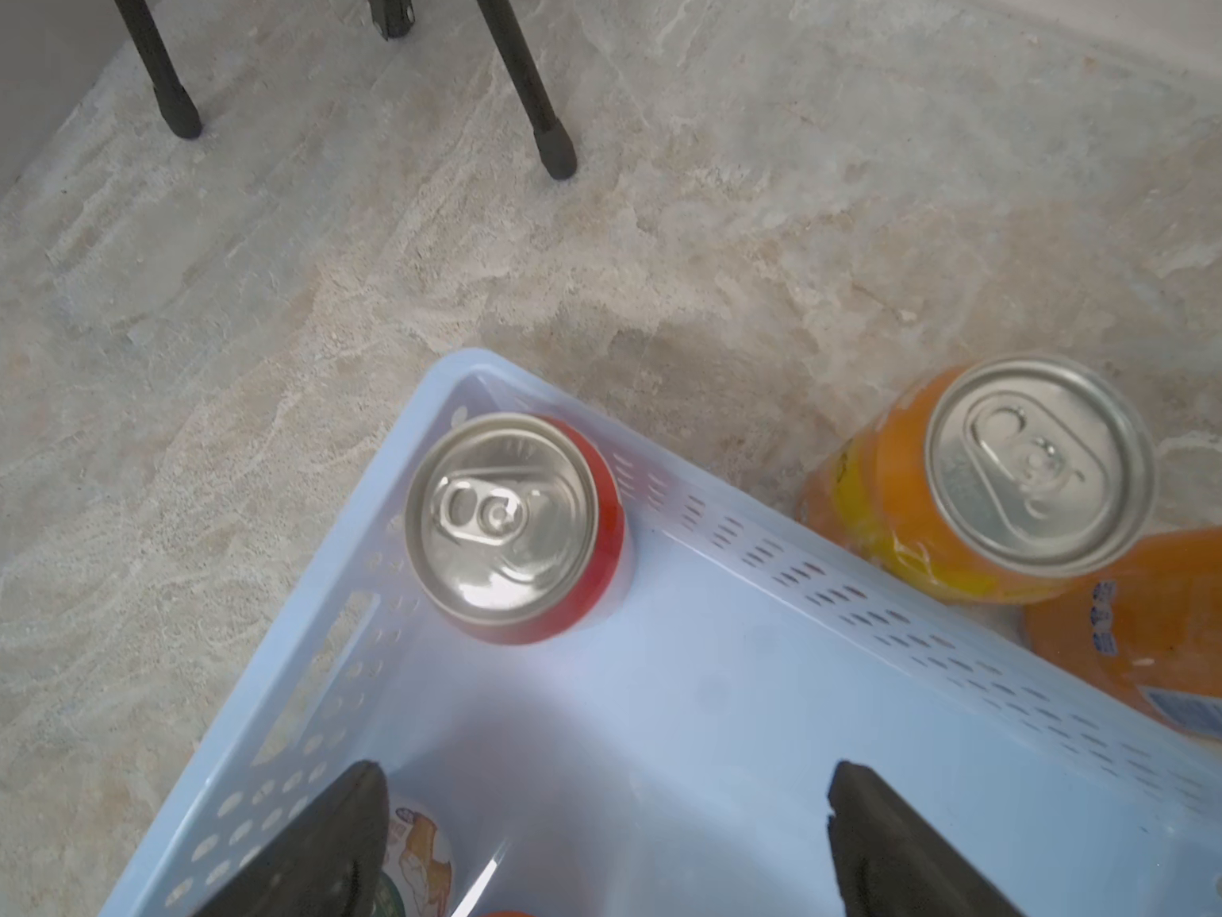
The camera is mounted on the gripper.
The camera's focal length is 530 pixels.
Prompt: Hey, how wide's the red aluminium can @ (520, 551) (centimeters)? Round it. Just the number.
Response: 6

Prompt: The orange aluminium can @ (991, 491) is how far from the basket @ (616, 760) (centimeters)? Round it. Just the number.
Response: 18

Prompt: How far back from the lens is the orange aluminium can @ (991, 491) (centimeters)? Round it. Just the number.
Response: 14

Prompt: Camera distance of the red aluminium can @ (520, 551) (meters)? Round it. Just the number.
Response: 0.15

